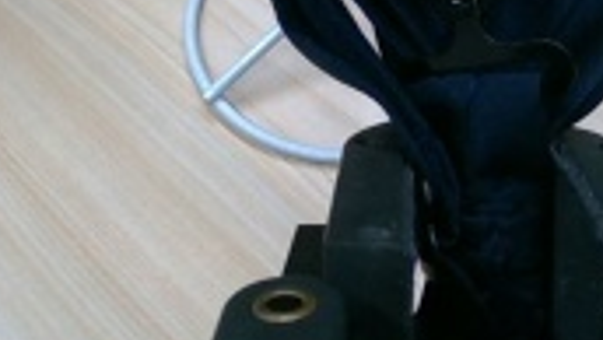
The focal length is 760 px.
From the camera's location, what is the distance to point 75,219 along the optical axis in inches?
11.48

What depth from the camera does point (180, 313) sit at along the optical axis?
271 millimetres

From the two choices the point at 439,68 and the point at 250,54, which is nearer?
the point at 439,68

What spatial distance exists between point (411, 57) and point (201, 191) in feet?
0.672

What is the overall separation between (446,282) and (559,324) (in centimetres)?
1.5

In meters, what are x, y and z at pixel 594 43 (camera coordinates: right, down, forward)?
(0.037, -0.016, 0.093)

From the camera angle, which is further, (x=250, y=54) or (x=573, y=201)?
(x=250, y=54)

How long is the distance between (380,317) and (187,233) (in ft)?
0.695

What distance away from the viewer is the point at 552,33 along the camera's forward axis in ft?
0.315

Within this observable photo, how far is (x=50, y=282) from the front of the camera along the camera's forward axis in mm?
281

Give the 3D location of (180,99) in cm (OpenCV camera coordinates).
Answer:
(-4.6, -2.8, 30.9)

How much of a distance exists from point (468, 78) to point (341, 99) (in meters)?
0.213

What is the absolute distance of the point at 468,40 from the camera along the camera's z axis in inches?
3.63

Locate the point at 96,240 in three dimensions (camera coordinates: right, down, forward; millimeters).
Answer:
(-72, 25, 287)

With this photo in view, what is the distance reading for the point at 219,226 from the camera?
284 mm

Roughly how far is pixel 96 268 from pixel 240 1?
0.124 metres

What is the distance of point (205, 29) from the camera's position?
32.4cm

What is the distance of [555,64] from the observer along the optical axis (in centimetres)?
9.2

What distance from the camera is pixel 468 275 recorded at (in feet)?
0.307
